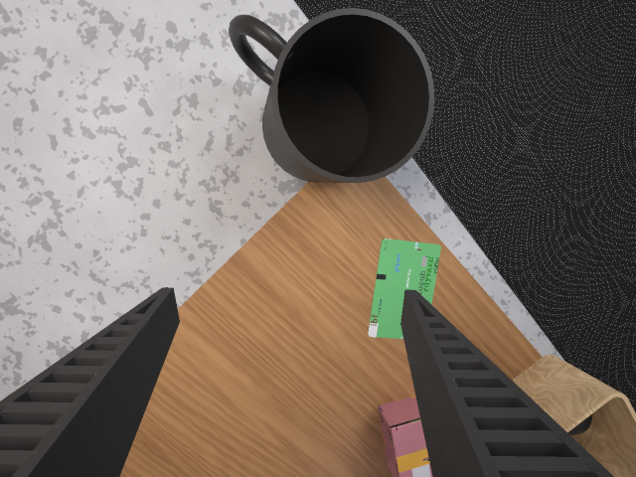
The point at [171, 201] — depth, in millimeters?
305 mm
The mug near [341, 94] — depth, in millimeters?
312 mm
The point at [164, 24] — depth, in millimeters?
288 mm
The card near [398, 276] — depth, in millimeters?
345 mm
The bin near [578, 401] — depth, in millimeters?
323 mm
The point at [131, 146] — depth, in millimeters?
295 mm
